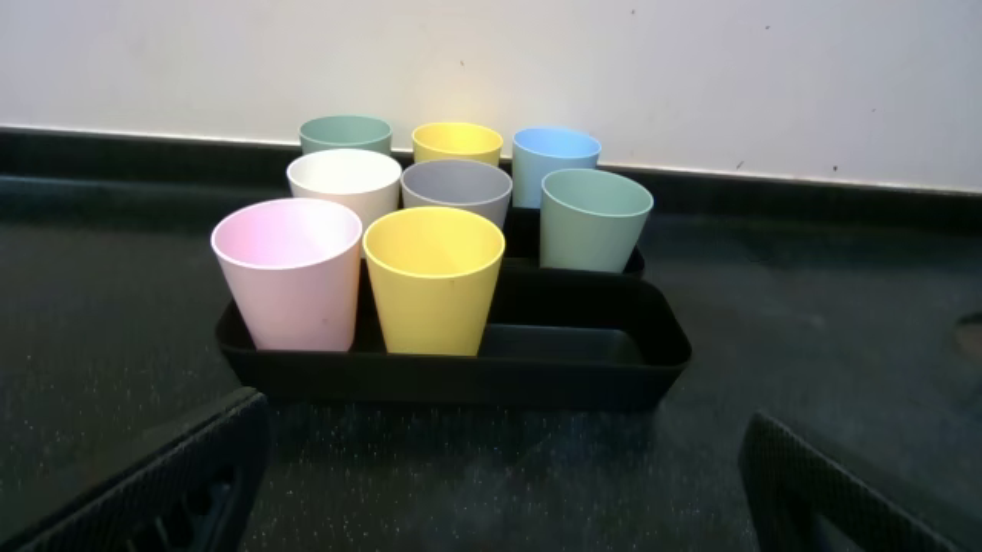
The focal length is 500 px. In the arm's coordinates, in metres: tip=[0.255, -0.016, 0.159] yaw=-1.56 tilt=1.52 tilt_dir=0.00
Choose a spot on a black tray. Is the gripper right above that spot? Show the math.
Black tray: at (461, 373)
Going straight down, the gripper lands: below the picture
Offset right in the picture ~ -0.010 m
Offset up in the picture ~ 0.137 m
Picture right, in the arm's axes = (cos(yaw), sin(yaw)) = (cos(-1.56), sin(-1.56)) = (0.011, -1.000)
Picture up, in the arm's axes = (-sin(yaw), cos(yaw)) = (1.000, 0.011)
Move = offset right * picture right + offset up * picture up = -0.010 * (0.011, -1.000) + 0.137 * (1.000, 0.011) = (0.137, 0.012) m
Goal = tip + move = (0.255, -0.016) + (0.137, 0.012) = (0.392, -0.004) m
Length of the move = sqrt(0.137**2 + 0.012**2) = 0.138 m
Lined up (within 0.02 m)? 0.138 >= 0.02, so no
